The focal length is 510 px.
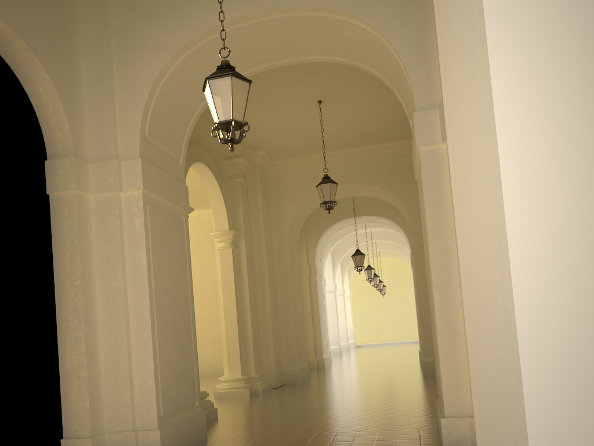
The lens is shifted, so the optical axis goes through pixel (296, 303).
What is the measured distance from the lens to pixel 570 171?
1.47 metres

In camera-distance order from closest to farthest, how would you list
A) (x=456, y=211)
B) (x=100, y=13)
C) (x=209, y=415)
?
(x=456, y=211) < (x=100, y=13) < (x=209, y=415)

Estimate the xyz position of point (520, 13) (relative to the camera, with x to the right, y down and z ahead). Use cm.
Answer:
(67, -87, 151)

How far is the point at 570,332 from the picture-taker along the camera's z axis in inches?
57.3

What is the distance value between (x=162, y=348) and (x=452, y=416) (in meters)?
3.83

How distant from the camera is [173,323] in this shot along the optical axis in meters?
7.29

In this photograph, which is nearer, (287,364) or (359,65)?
(359,65)

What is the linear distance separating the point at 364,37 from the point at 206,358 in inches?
609

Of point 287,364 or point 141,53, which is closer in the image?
point 141,53

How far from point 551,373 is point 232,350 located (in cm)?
1193

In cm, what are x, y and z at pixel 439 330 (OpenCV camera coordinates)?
(165, 30, 587)

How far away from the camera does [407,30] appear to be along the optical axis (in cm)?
606

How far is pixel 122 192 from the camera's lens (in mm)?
6752

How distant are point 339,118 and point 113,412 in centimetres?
895

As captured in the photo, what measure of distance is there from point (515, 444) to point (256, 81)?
9.97m

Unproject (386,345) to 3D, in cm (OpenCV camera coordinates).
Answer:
(611, 284, 3463)

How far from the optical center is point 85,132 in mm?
6818

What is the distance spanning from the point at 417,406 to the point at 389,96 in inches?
269

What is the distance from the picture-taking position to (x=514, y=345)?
1548 mm

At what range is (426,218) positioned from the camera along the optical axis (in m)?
5.94

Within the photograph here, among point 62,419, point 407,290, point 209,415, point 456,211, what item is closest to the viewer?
point 456,211

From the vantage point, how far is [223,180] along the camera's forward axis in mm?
13328

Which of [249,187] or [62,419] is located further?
[249,187]
